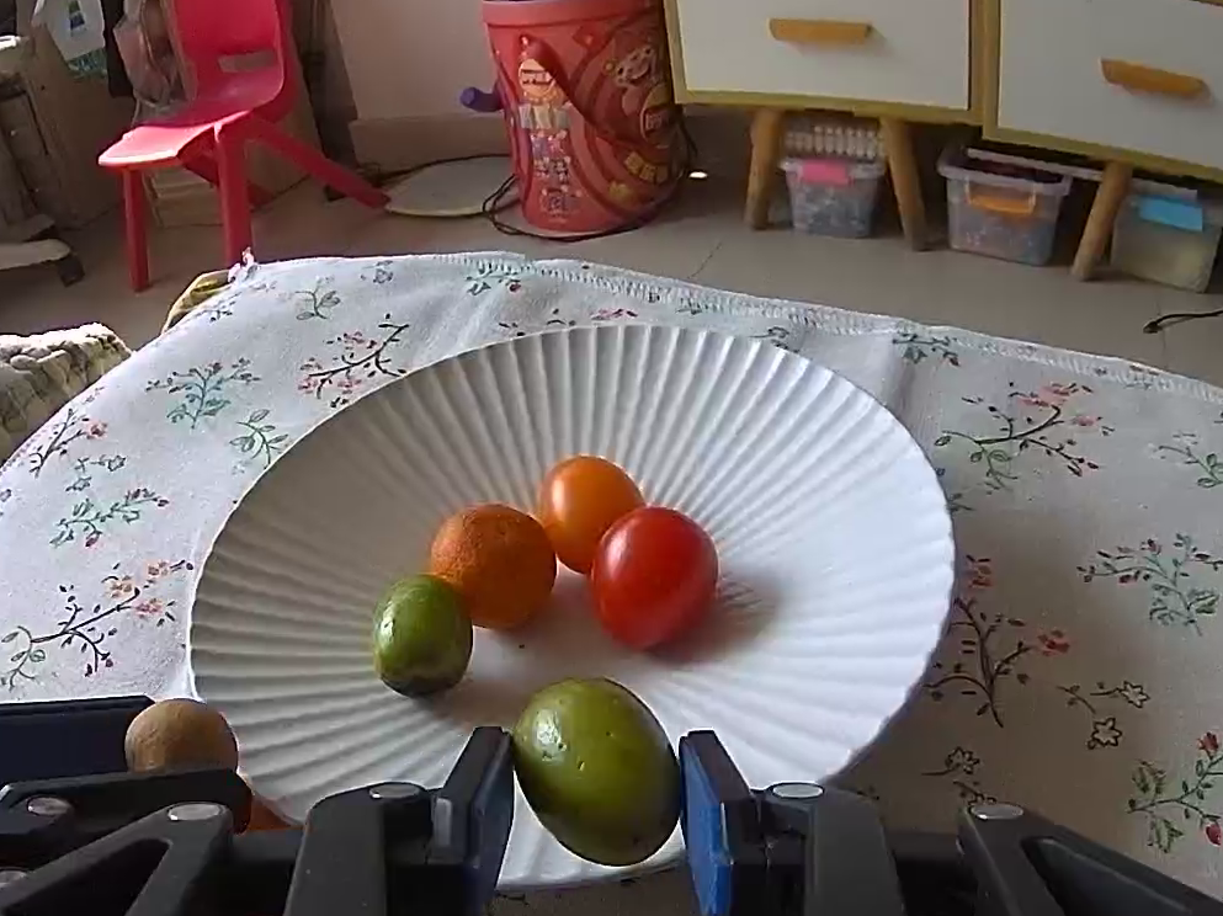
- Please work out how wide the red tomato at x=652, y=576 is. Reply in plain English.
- Just about 0.033 metres.
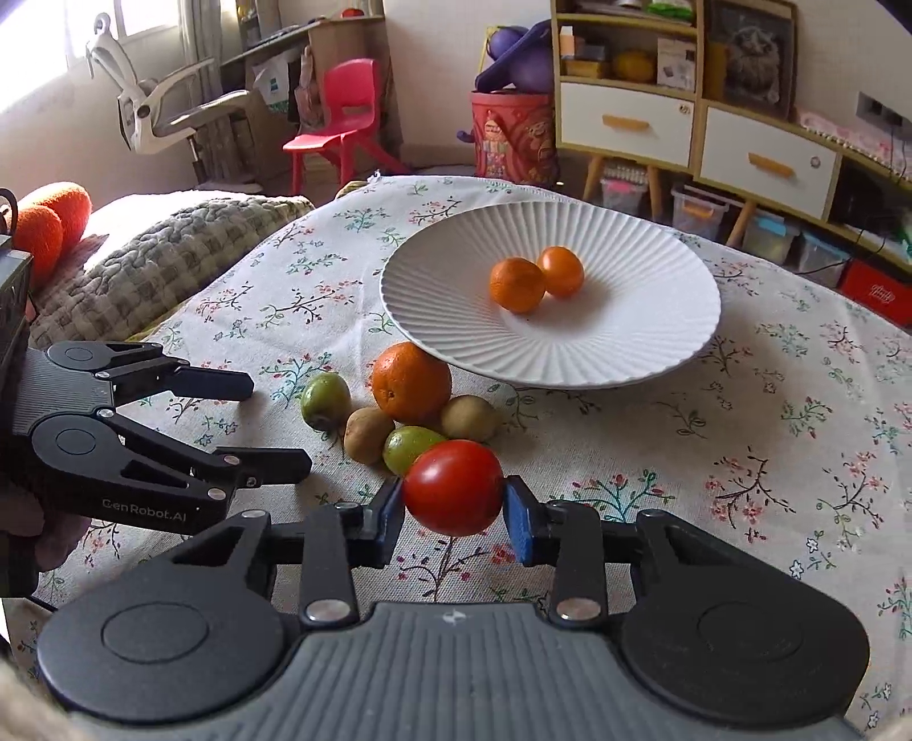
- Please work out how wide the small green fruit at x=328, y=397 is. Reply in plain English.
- Just about 0.027 metres.
